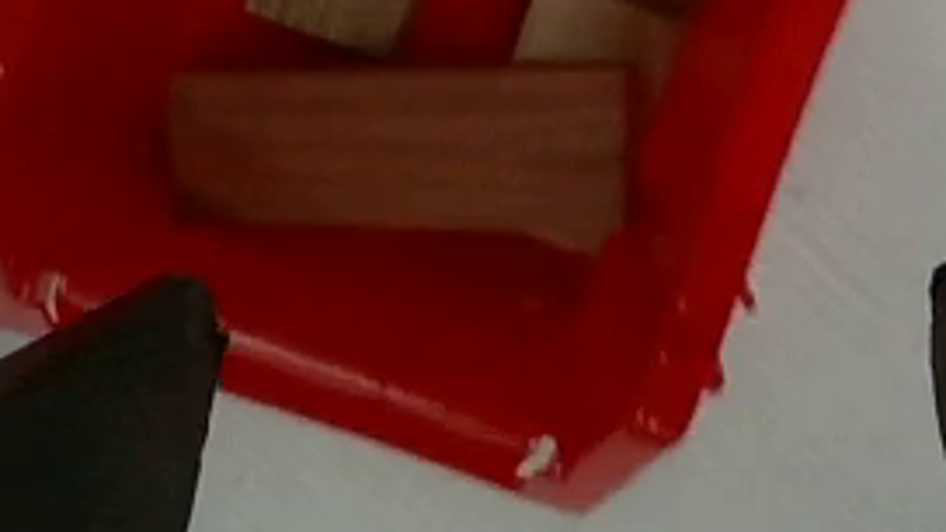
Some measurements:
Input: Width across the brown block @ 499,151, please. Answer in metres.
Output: 0.029 m.
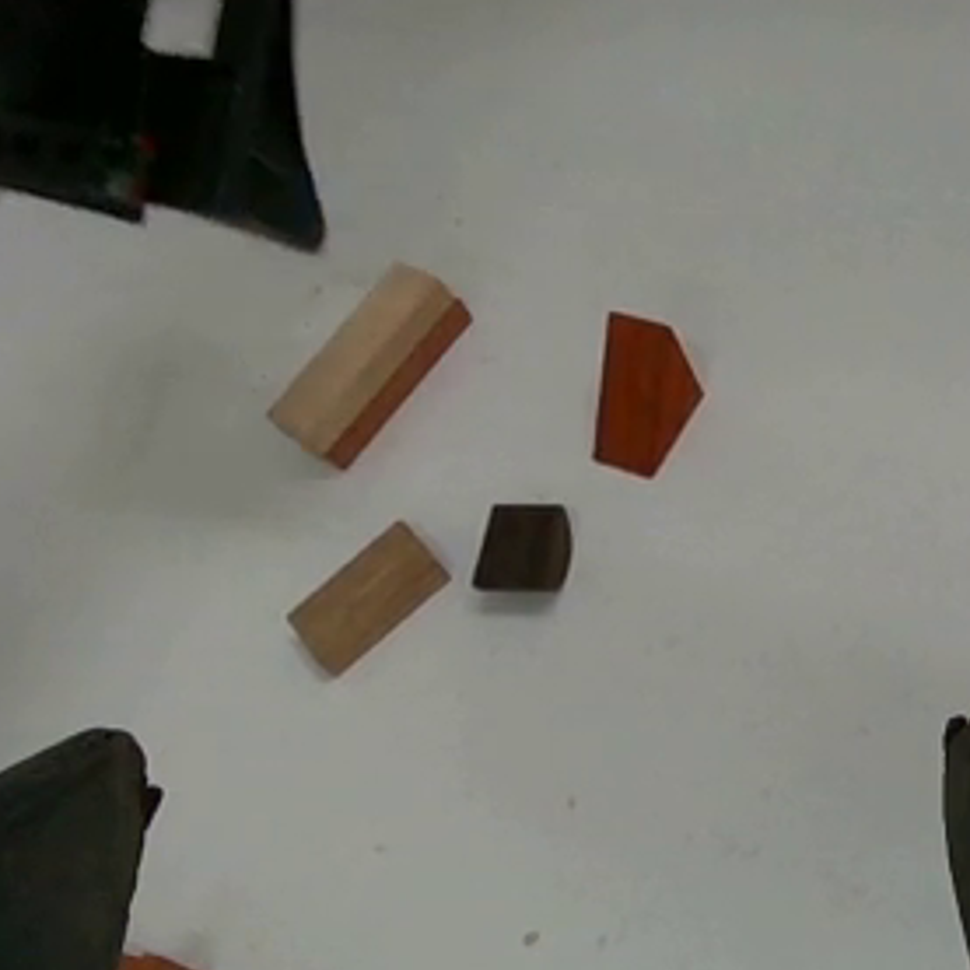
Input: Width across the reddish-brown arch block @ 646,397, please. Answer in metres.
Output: 0.037 m.
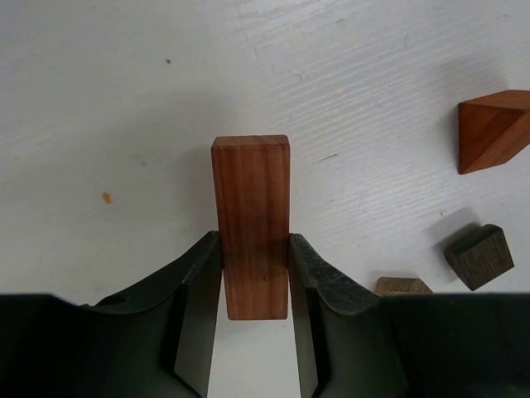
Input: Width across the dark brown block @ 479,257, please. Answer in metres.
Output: 0.032 m.
